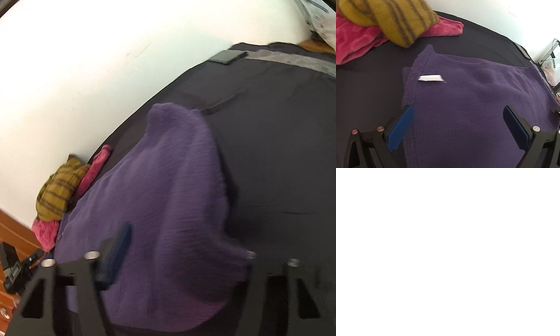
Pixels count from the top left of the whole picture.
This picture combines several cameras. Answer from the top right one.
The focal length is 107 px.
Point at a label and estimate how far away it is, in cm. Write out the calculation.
Pixel: (430, 78)
Edges: (419, 77), (443, 79)
Span in the image = √((443 - 419)² + (79 - 77)²) = 24 px
Physical span ≈ 3.9 cm
Depth = focal length · physical span / span in the image = 107 · 3.9 / 24 = 17.4 cm
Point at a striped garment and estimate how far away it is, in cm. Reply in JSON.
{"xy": [391, 9], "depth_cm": 14.8}
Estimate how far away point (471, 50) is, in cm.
34.0
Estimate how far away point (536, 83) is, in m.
0.31
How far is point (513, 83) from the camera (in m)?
0.24
